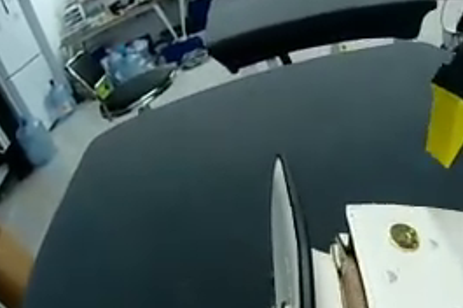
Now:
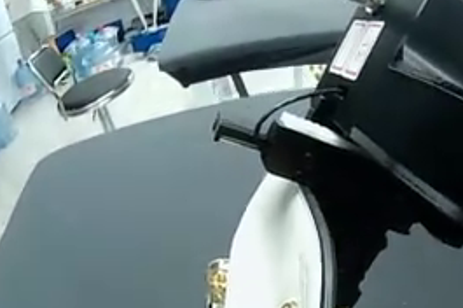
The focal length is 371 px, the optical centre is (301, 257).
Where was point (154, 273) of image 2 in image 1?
[248, 211]
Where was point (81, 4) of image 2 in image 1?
[107, 21]
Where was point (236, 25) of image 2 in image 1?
[281, 8]
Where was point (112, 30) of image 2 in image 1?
[142, 43]
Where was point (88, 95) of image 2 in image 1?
[131, 94]
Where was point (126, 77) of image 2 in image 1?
[168, 76]
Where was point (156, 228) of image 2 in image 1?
[242, 171]
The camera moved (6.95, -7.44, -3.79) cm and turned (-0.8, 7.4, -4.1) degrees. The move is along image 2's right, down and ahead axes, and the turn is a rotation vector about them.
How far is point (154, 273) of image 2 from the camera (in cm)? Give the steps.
Same point in image 1: (248, 211)
Lens distortion: too large to triangulate
Estimated depth ≈ 39.3 cm
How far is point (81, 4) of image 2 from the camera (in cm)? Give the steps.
Same point in image 1: (107, 21)
Lens distortion: too large to triangulate
Estimated depth ≈ 297.6 cm
